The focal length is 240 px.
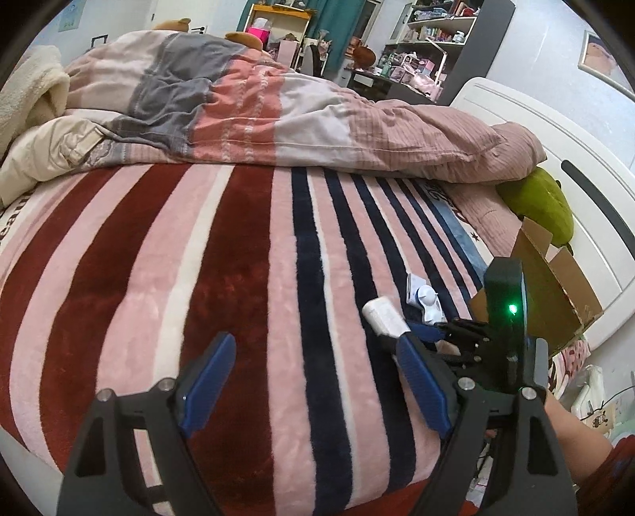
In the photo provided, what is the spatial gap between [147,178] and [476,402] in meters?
0.440

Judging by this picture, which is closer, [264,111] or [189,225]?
[189,225]

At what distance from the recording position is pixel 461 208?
589mm

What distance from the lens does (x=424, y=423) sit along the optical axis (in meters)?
0.192

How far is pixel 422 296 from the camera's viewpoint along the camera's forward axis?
0.936 feet

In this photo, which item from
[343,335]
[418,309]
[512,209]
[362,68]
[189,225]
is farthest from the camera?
[362,68]

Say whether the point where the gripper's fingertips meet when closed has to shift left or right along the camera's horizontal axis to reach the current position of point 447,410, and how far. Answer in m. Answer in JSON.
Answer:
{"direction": "right", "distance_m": 0.044}

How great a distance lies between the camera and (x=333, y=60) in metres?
1.883

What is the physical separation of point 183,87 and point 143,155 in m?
0.167

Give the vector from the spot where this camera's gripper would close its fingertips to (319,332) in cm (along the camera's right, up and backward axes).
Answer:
(0.3, -2.7, -10.2)

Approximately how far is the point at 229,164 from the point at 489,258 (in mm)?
598

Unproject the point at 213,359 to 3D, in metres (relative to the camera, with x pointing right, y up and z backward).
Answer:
(-0.042, -0.037, -0.088)

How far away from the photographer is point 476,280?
0.398 metres

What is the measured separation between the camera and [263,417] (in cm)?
16.0

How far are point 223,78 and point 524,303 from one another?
0.608 meters

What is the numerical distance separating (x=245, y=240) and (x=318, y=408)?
0.201m

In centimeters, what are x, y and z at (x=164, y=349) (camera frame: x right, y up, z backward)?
(-12.6, -6.7, -16.6)

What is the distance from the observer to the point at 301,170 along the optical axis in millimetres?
457

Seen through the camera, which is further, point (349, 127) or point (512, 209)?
point (512, 209)

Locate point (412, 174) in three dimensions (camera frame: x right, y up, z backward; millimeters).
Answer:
(257, 252, -578)

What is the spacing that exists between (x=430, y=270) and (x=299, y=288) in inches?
9.00

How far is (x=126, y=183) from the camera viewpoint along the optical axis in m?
0.274

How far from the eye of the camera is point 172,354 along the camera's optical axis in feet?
0.546

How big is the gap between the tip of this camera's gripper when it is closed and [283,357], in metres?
0.087

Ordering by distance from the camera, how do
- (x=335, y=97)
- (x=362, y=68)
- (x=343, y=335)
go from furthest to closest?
(x=362, y=68) → (x=335, y=97) → (x=343, y=335)

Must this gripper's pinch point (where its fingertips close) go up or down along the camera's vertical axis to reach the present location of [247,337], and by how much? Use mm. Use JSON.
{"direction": "down", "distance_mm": 25}

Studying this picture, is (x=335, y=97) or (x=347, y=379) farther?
(x=335, y=97)
